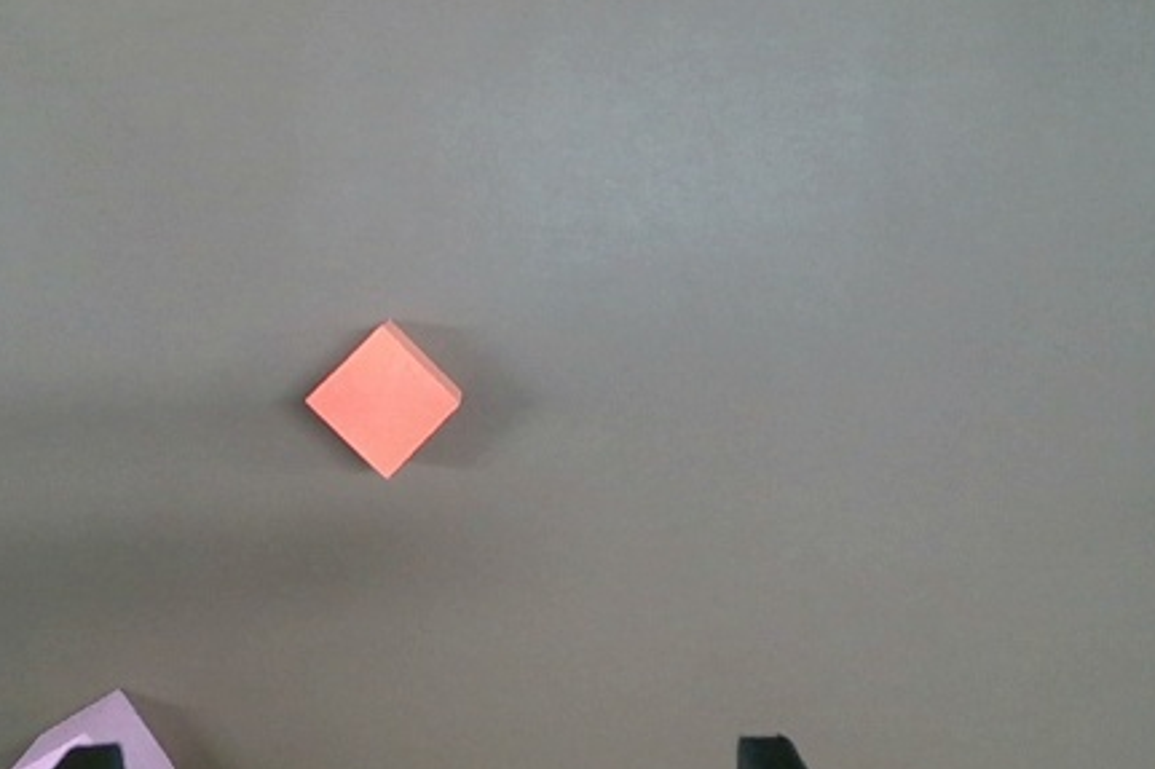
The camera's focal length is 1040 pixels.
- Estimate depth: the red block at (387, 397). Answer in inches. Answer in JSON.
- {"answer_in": 22.6}
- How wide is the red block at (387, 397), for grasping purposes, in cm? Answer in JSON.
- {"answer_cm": 6.3}
